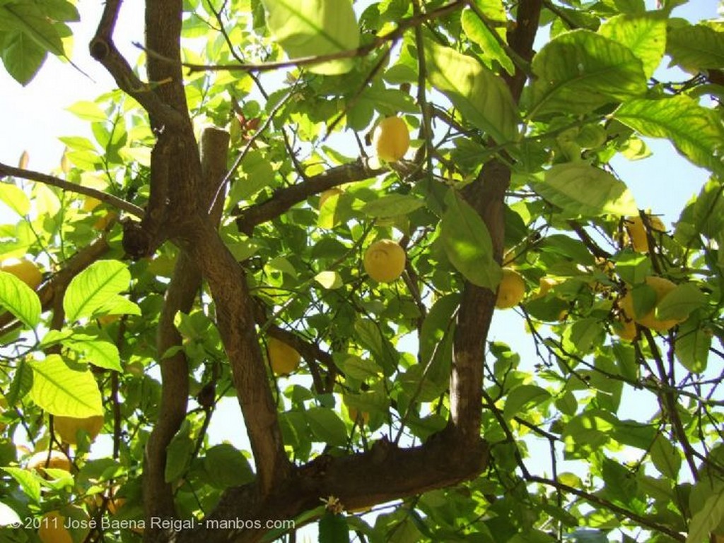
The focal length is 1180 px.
Comparing the yellow-green leaf located at 65,388 and the green leaf located at 583,74, the smaller distance from the camera belongs to the green leaf.
The ripe lemon located at 651,315 lies at roughly 1.69 m from the camera.
Ranking the spot at 634,31 and the spot at 28,23 by depth, the farther comes out as the spot at 28,23.
Ranking the spot at 178,417 and the spot at 7,297 by depth, the farther comes out as the spot at 178,417.
The estimated distance from the green leaf located at 583,74 to the ripe lemon located at 651,315 is 0.66 m.
The direct distance between the spot at 178,417 and the yellow-green leaf located at 65,388 works out to 0.35 m.
